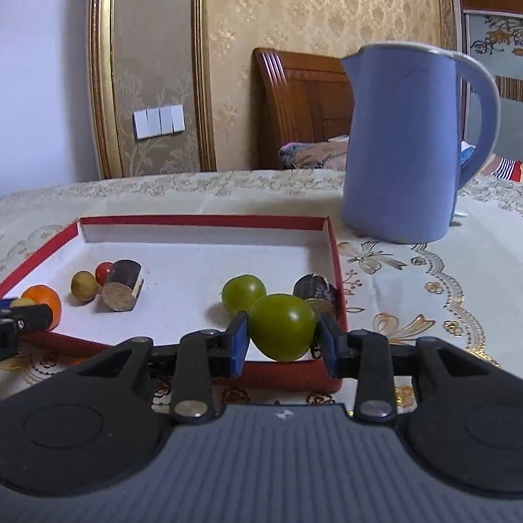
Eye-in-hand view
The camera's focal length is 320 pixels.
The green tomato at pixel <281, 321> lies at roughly 0.128 meters from the camera.
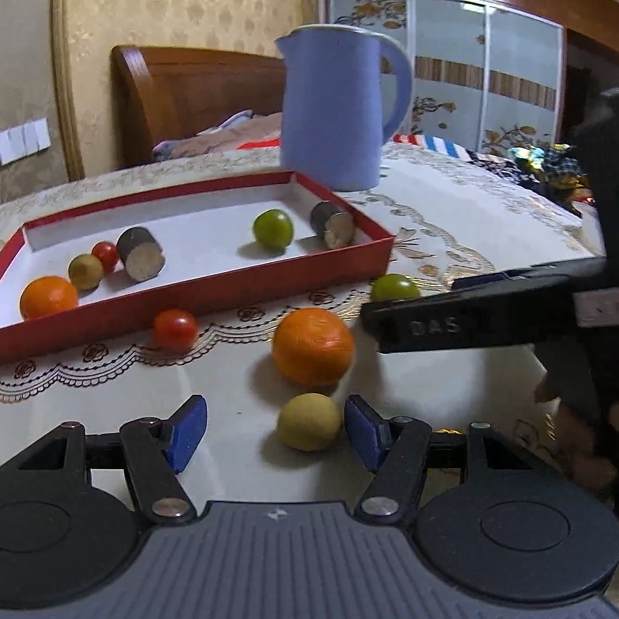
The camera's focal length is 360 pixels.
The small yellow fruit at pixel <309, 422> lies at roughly 0.147 meters from the camera.
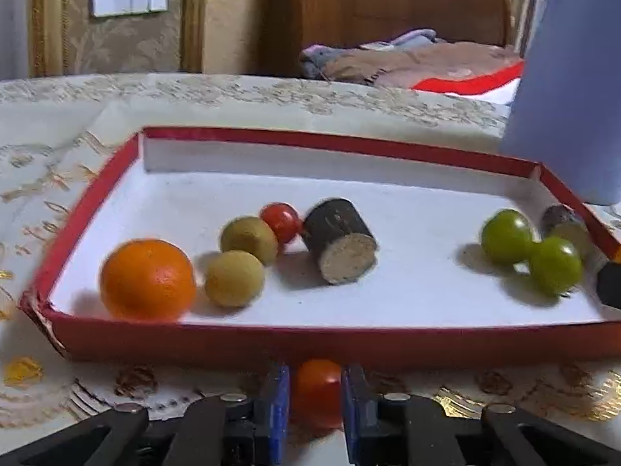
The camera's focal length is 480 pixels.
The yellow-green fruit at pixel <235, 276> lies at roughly 0.221 meters from the camera.
